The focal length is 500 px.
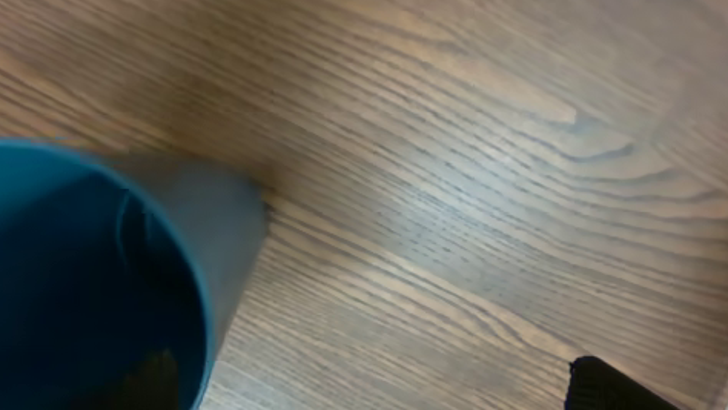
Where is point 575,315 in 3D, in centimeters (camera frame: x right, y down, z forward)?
(12.7, 6.7, 29.8)

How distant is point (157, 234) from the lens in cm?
27.6

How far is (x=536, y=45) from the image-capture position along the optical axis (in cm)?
27.8

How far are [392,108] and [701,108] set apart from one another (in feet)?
0.603

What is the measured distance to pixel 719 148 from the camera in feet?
0.952

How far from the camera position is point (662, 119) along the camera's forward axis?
0.286 metres

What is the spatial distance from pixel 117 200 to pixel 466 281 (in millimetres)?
199

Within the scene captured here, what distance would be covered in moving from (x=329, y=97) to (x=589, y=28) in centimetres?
15.3

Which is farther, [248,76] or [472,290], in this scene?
[472,290]

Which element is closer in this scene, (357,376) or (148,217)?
(148,217)

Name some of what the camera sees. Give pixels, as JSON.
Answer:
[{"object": "separate blue cup", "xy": [22, 301]}]

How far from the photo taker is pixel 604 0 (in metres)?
0.277

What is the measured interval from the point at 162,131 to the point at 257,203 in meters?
0.067

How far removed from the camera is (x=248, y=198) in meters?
0.254

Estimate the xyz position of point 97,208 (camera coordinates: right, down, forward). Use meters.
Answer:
(-0.136, 0.002, 0.258)

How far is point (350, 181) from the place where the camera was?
28.2cm

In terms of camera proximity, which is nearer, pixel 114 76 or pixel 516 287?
pixel 114 76

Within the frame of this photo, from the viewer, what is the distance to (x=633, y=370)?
0.304 meters
